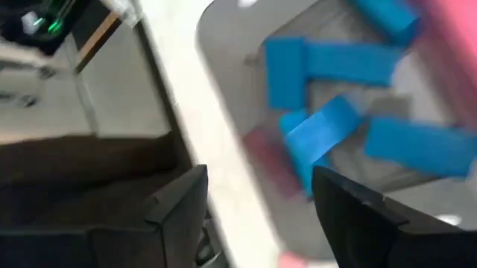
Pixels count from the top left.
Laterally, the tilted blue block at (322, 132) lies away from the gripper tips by 2.2 inches right.
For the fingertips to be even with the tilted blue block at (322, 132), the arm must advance 3.3 inches.
